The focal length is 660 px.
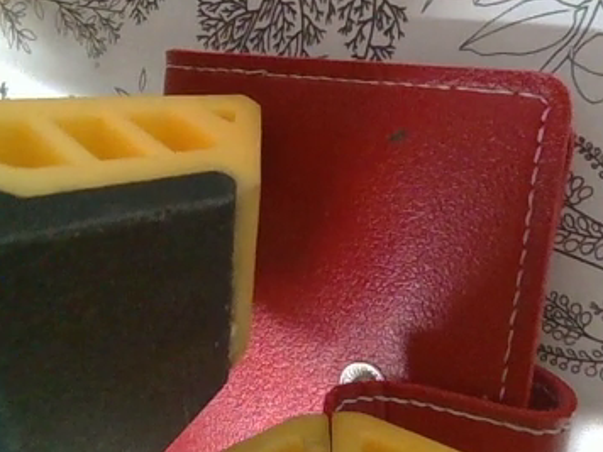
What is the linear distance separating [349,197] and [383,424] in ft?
0.118

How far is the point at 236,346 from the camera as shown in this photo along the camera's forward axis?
0.310 feet

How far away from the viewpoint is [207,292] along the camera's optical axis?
81mm

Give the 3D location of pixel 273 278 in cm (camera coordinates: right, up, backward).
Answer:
(-0.5, -0.9, -11.7)

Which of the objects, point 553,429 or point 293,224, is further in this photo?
point 293,224

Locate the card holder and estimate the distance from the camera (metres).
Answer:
(427, 195), 0.099 metres

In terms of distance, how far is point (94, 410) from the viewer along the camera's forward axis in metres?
0.076

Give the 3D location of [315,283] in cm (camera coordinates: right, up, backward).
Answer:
(0.2, -1.0, -11.2)

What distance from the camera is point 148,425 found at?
8.7 centimetres

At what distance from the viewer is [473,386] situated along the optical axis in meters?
0.099

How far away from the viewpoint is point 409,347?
0.341 feet

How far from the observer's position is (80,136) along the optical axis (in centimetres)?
8.1

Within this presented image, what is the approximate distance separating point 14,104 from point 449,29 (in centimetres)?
6.7

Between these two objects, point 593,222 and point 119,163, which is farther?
point 593,222

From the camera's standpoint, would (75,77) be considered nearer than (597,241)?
No

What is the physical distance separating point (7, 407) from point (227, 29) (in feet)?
0.287

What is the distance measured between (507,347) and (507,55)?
0.045 metres

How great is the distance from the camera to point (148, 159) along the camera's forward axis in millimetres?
76
